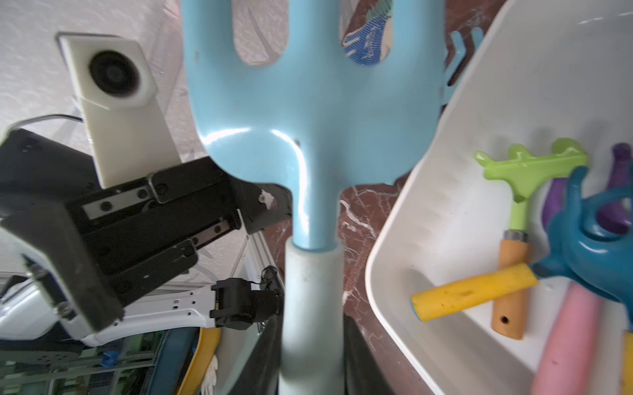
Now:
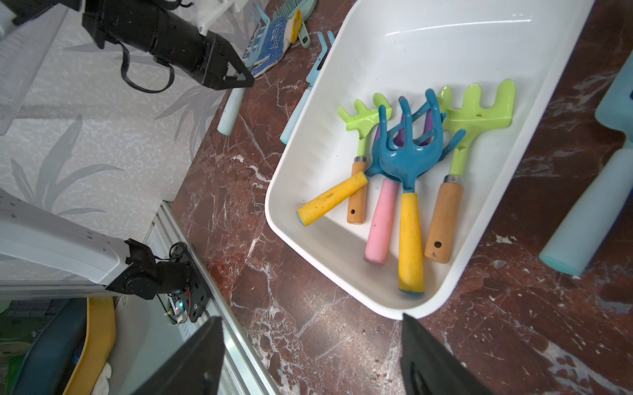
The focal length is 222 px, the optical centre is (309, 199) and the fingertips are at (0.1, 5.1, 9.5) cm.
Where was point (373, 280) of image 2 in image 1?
out of view
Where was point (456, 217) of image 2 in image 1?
out of view
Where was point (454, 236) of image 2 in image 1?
out of view
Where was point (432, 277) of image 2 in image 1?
out of view
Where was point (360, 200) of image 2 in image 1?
[519, 305]
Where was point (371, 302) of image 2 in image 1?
out of view
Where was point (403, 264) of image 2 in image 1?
out of view
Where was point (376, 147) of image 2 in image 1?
[556, 226]
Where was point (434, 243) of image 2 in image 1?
out of view
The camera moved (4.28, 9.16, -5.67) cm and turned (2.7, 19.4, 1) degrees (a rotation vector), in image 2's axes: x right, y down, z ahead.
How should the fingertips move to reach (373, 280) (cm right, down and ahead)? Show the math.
Match in image 1: out of view, so can't triangulate
Depth ≈ 25.8 cm
Right of the camera ≈ 7.4 cm
Down from the camera ≈ 8.9 cm
Offset = (right, down, depth) − fingertips = (7.4, 8.9, 25.8) − (0.1, 5.1, 9.5) = (7.3, 3.8, 16.3) cm
If I closed now, would that point be between the fingertips? no
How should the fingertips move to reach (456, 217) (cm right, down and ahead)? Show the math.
Match in image 1: out of view, so can't triangulate
Depth ≈ 23.0 cm
Right of the camera ≈ 15.2 cm
Down from the camera ≈ 1.7 cm
Offset = (right, down, depth) − fingertips = (15.2, 1.7, 23.0) − (0.1, 5.1, 9.5) = (15.1, -3.4, 13.5) cm
If I closed now, would that point be between the fingertips? no
